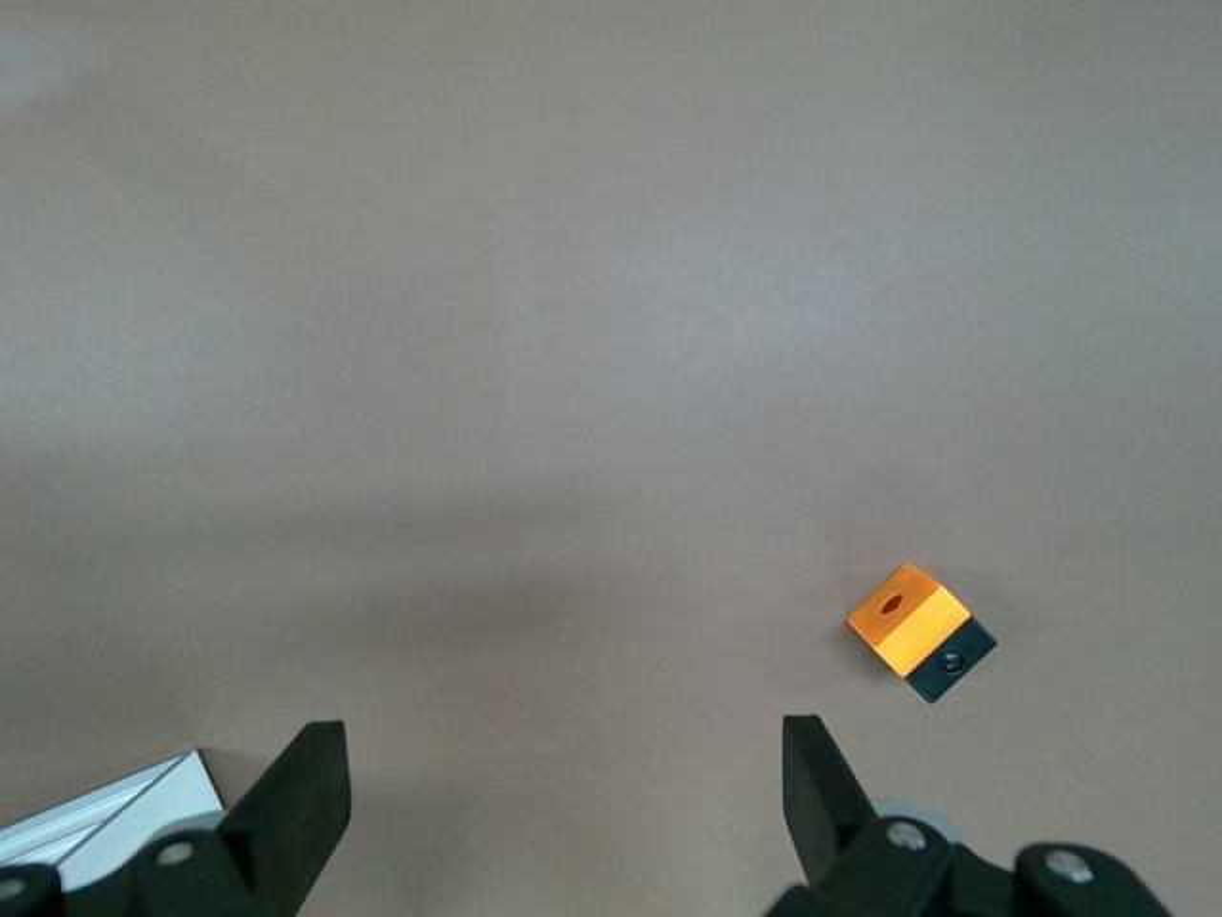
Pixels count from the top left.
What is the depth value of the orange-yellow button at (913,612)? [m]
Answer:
0.56
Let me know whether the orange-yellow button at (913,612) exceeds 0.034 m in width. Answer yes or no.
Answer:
yes
